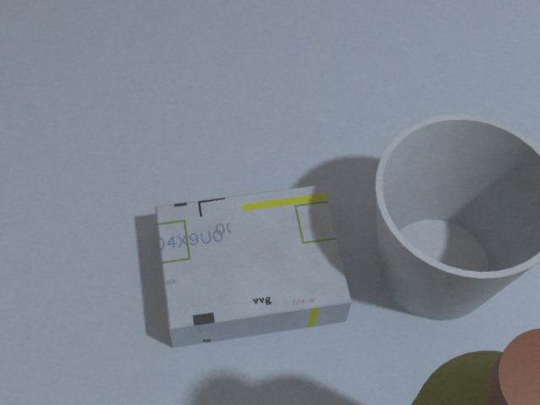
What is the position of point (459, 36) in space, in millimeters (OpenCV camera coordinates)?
(119, -104, 514)

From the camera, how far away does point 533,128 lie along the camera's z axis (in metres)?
0.48

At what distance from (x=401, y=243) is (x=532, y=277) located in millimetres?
116

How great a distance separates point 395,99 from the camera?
0.49 m

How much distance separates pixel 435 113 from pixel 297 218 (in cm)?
12.4

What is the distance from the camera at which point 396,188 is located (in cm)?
40.3

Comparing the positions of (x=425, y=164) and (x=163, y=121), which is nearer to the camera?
(x=425, y=164)

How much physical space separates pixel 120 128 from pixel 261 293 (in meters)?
0.14

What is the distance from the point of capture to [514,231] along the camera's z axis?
404 mm

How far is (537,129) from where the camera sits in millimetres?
479

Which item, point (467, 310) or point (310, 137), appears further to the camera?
point (310, 137)

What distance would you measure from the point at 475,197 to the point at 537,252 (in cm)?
6.7

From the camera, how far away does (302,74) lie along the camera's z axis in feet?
1.62

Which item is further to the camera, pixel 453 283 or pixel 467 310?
pixel 467 310

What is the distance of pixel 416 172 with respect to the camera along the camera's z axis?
40.7 centimetres

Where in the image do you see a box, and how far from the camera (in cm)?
[251, 265], 40.1 cm

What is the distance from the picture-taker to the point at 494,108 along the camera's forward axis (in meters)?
0.49

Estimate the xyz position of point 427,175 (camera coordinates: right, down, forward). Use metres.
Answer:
(0.079, -0.014, 0.412)
